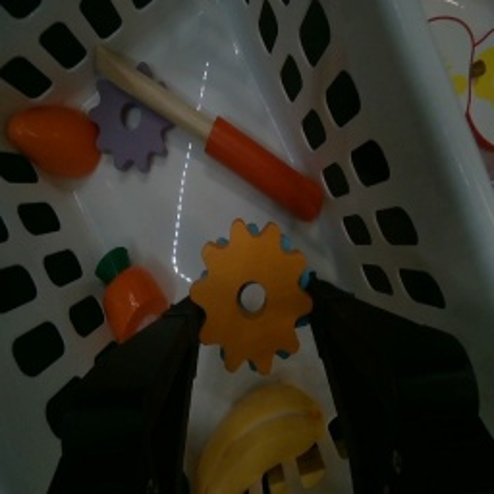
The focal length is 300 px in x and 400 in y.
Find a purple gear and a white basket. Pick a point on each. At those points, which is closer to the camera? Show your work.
Purple gear: at (132, 134), depth ≈ 20.6 cm
White basket: at (413, 234), depth ≈ 14.1 cm
Comparison: 14.1 < 20.6
Closer: white basket
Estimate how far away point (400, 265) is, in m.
0.16
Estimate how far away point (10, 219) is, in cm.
16.4
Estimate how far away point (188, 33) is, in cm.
20.7
